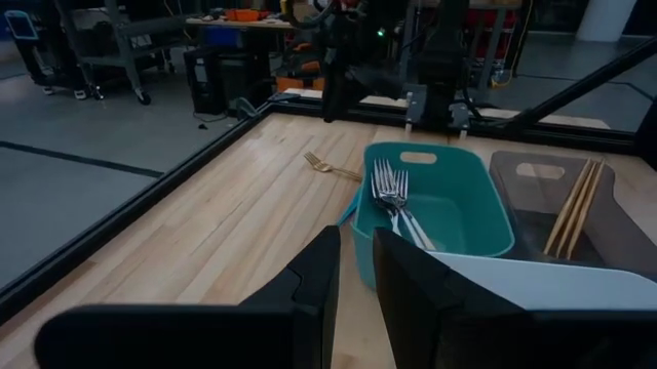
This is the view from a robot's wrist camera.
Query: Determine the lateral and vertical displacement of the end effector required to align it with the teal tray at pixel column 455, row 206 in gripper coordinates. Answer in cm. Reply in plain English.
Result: In the gripper's frame, pointing the fingers straight at the teal tray at pixel column 455, row 206 calls for a shift of 15.9 centimeters right and 12.3 centimeters down.
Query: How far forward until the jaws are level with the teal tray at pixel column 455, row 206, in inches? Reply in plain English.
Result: Along the tool axis, the teal tray at pixel column 455, row 206 sits beyond the tool tip by 12.6 inches.
